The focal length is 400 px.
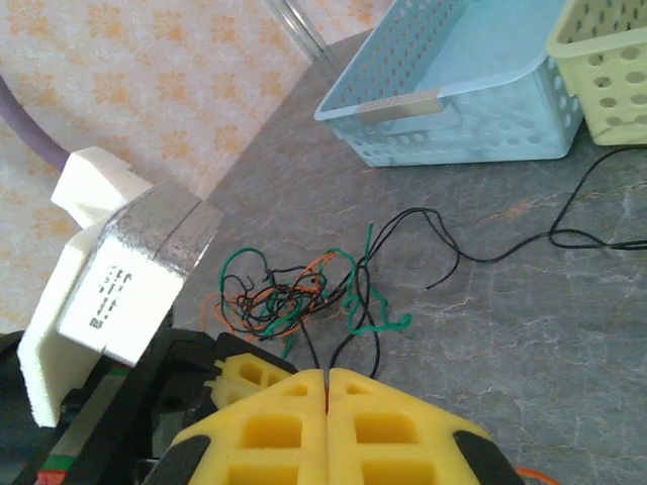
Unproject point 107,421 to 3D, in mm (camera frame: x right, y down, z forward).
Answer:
(-64, 53, 113)

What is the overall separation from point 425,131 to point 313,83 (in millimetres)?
442

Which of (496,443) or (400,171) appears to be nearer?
(496,443)

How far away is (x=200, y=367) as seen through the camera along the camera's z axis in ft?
0.475

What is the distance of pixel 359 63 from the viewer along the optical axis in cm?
39.5

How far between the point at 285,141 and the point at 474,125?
38.4 cm

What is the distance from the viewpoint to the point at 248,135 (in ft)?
2.455

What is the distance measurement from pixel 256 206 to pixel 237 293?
0.484 ft

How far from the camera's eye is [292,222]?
45.3 centimetres

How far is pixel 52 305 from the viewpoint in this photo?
0.339 ft

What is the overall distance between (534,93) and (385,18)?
24.2 cm

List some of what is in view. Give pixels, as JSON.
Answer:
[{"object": "thin black strand", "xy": [309, 340]}]

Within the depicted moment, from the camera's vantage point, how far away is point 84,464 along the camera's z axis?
0.330 ft

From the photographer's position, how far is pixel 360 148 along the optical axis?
384 millimetres

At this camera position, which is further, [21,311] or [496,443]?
[21,311]

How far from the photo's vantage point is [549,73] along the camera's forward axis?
22.3 cm

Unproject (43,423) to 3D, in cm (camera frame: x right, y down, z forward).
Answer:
(-8.7, 5.7, 12.0)

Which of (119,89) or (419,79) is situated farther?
(119,89)
